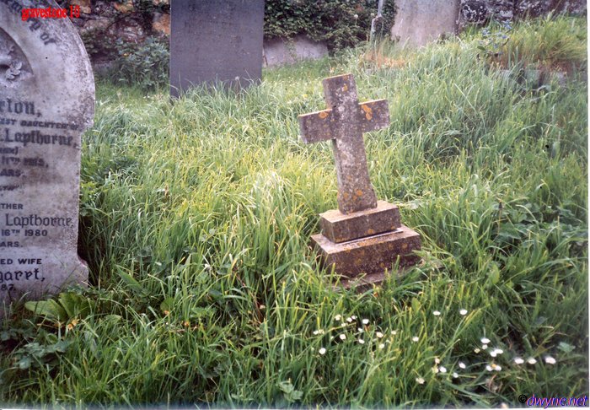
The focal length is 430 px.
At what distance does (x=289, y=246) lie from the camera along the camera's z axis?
2053mm

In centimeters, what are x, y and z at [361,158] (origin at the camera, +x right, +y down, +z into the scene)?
(33, -23, 210)

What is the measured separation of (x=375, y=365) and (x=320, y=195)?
110cm

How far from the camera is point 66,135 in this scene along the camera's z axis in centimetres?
206

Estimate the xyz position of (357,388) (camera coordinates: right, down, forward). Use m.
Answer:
(0.22, 0.64, 1.49)

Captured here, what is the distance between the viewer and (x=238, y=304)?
6.05ft

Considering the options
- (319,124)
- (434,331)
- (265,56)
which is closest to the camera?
(434,331)

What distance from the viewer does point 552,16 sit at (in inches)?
126

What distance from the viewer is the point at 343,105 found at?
2047 mm

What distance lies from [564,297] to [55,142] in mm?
2363

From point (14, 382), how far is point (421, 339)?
5.15 feet

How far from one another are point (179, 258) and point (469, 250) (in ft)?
4.59

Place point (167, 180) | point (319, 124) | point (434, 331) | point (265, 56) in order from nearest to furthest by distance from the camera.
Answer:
point (434, 331)
point (319, 124)
point (167, 180)
point (265, 56)

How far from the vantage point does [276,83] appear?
13.5 feet

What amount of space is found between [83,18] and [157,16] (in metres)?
0.82

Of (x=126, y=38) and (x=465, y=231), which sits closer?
(x=465, y=231)

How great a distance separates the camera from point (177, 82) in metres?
4.10

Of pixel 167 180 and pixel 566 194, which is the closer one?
pixel 566 194

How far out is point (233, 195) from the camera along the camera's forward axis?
235cm

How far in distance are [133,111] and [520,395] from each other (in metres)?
3.38

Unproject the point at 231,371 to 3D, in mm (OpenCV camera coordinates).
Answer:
(-233, 610, 1559)

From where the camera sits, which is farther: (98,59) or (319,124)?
(98,59)

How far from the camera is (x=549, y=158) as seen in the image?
2.47 meters
